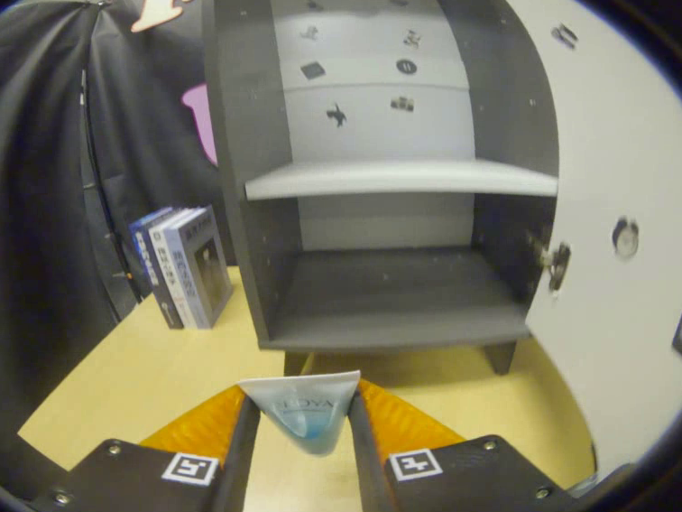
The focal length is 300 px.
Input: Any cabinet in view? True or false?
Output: true
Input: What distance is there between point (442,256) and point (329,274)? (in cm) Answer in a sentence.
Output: I'd say 21.5cm.
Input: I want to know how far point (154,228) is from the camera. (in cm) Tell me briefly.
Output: 46.2cm.
